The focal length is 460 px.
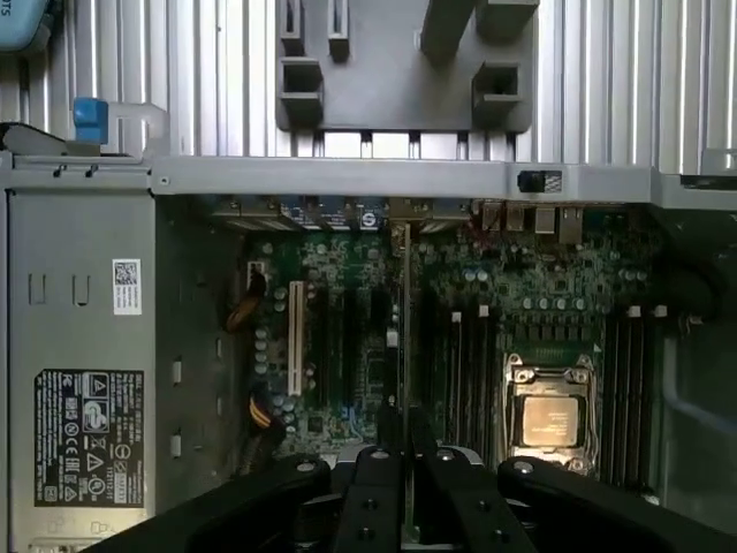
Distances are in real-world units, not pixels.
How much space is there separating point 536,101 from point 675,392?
0.255 metres

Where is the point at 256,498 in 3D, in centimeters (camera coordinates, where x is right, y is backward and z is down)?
(-2.1, -8.6, 4.1)

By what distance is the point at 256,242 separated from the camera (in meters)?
0.350

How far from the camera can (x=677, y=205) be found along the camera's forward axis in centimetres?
21.7

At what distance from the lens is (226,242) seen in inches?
12.03

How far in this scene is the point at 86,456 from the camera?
0.676ft

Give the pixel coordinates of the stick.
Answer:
[407, 312]

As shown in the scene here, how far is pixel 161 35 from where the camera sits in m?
0.363

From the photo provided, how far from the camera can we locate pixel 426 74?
14.25 inches

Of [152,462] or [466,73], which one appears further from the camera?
[466,73]

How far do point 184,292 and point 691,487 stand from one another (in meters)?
0.370

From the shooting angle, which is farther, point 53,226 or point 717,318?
point 717,318

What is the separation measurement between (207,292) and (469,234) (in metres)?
0.196

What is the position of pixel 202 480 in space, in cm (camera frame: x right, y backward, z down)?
(-9.8, -26.6, 11.8)

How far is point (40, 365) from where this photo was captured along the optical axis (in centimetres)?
20.4

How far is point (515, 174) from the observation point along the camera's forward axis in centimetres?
20.1

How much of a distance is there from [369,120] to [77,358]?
0.872 ft

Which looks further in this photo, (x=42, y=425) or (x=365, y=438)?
(x=365, y=438)
